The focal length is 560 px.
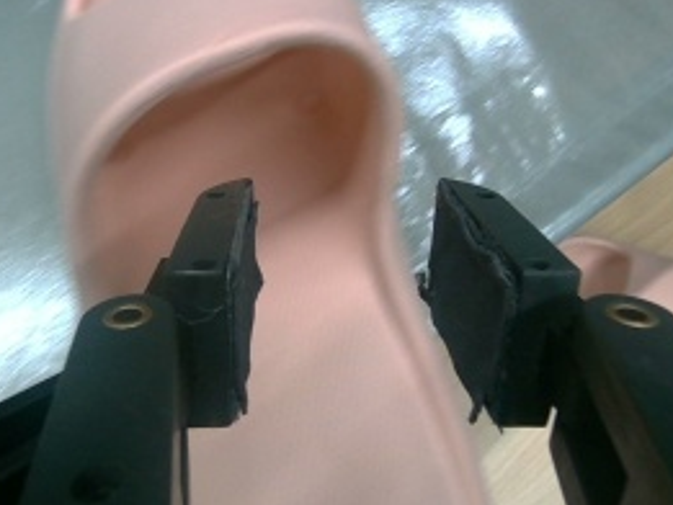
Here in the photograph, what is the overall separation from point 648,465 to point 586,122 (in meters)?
0.184

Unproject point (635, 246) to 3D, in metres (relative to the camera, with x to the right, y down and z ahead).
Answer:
(0.217, -0.005, 0.418)

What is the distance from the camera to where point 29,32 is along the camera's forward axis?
0.236 meters

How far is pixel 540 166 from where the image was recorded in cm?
20.7

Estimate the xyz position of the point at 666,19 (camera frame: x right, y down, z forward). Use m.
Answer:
(0.138, -0.098, 0.238)

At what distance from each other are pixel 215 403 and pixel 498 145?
0.162 meters

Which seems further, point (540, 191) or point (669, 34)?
point (669, 34)

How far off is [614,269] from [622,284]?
0.018 meters

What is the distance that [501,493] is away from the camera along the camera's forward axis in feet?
1.154

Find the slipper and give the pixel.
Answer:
[328,320]

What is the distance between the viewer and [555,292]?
8.2 cm

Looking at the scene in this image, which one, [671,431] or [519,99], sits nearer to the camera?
[671,431]

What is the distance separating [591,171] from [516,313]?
0.146 metres

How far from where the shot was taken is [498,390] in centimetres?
8.8

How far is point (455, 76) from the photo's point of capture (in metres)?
0.220

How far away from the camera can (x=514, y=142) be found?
0.211 meters

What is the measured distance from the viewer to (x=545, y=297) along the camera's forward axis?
82 millimetres

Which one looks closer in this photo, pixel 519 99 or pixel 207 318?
pixel 207 318
